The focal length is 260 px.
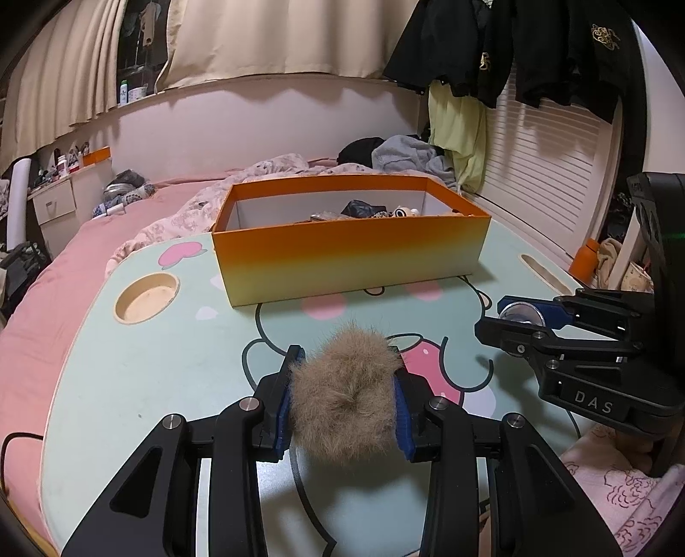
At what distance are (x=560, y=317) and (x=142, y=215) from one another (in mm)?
1200

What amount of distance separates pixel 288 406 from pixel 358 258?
136 mm

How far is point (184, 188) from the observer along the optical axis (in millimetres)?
1065

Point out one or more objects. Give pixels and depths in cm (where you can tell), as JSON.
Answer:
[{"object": "tan fur ball", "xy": [344, 399], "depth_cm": 9.0}, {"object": "pink bed", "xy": [55, 274]}, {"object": "counter", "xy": [171, 343], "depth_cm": 16.3}]

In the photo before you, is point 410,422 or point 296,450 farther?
point 296,450

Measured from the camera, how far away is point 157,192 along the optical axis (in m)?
1.060

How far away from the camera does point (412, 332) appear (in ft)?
0.609

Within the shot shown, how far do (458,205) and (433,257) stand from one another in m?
0.084

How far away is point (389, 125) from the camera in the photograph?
4.138 ft

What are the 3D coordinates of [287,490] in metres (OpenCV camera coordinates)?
(-0.027, 0.098, 0.097)

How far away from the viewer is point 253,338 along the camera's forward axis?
175 millimetres

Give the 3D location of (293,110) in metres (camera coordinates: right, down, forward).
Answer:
(-0.251, -0.907, 1.121)

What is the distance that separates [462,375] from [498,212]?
966 millimetres

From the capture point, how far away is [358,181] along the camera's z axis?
0.286 meters

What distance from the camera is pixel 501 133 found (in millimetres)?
757

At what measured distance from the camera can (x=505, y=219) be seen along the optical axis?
0.849m

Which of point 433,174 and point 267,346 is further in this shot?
point 433,174

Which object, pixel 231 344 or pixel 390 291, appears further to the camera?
pixel 390 291
